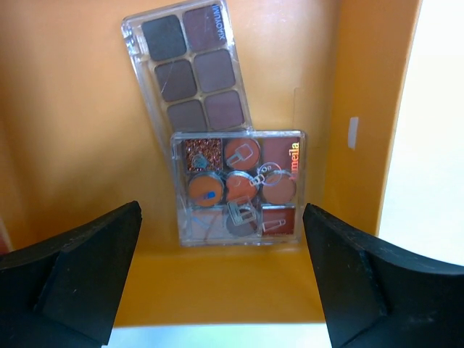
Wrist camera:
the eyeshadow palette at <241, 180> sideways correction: Right 1.1 centimetres.
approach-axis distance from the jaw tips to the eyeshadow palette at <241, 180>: 2.3 centimetres.
